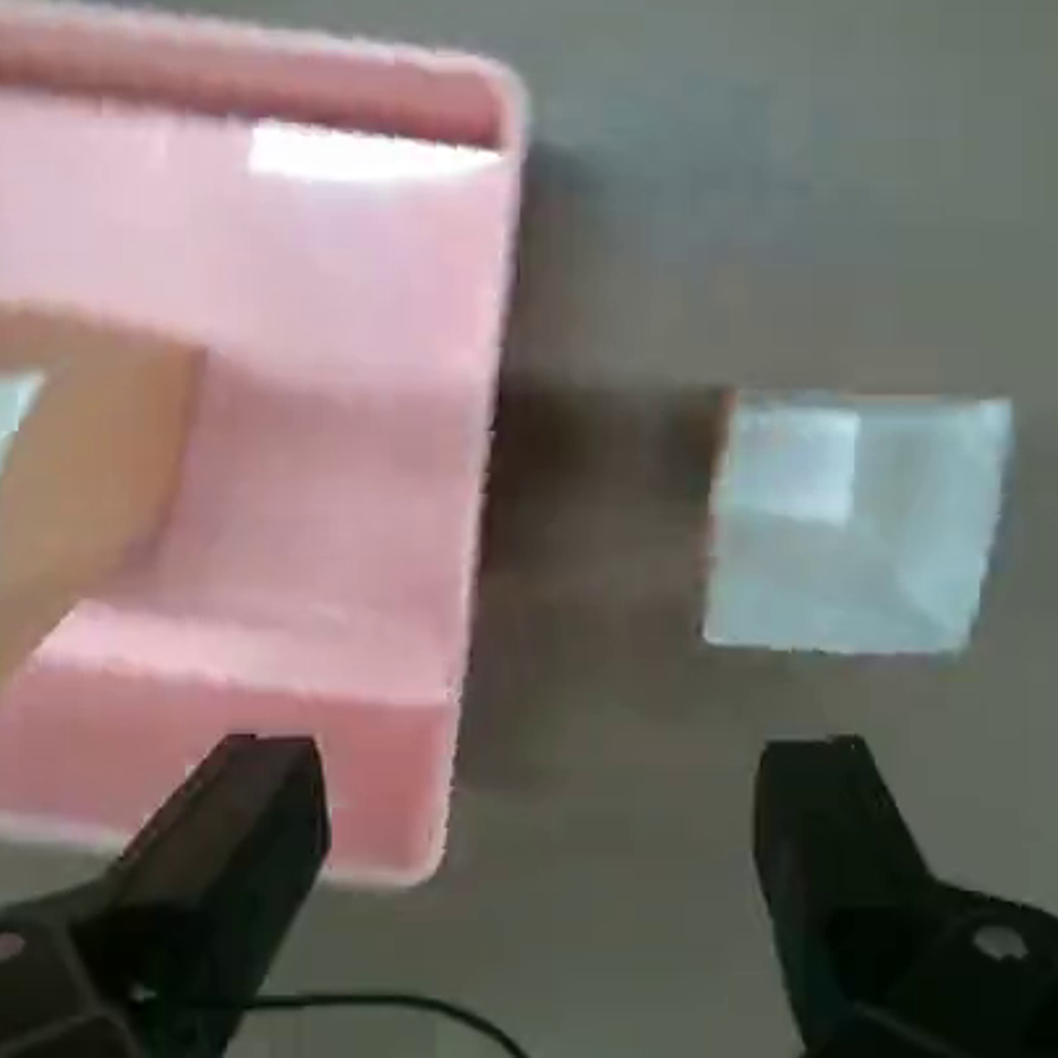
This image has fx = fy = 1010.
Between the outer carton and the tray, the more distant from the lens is the tray.
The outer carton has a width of 7.8cm.
